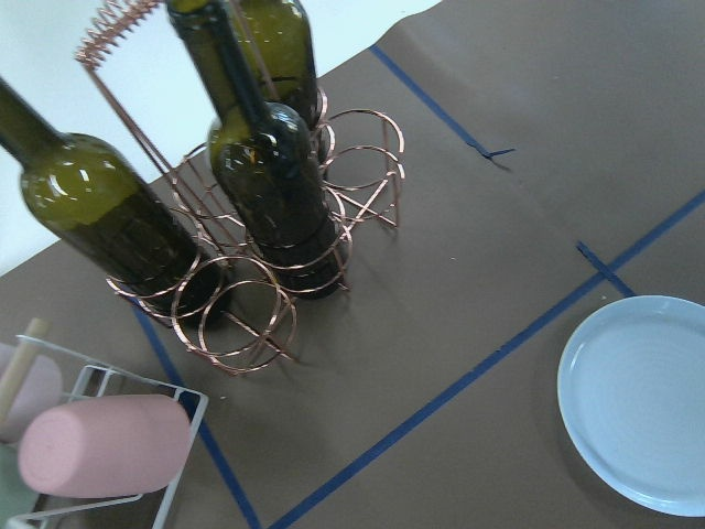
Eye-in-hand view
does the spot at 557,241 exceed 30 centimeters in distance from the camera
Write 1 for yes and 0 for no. 1
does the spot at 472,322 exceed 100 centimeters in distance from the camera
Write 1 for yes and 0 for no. 0
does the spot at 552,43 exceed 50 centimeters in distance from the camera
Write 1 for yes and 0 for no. 1
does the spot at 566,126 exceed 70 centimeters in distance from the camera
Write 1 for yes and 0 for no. 0
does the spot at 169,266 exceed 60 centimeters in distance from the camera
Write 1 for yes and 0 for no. 0
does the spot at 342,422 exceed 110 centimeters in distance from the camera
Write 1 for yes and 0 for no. 0
